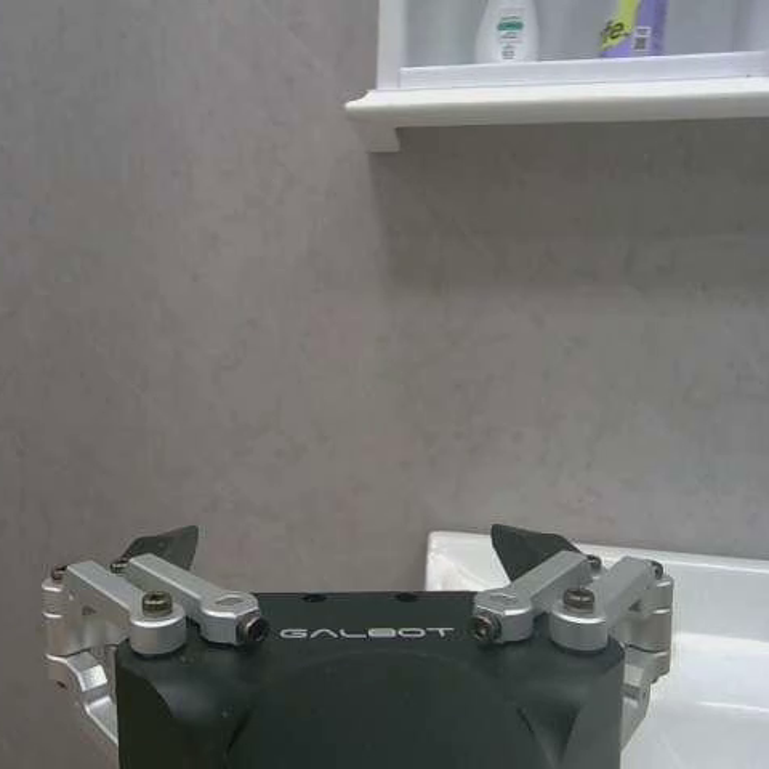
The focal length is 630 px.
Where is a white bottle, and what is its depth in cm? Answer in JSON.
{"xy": [508, 32], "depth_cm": 47.5}
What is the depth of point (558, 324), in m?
0.566
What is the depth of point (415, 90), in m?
0.459
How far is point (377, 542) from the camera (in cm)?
64.5
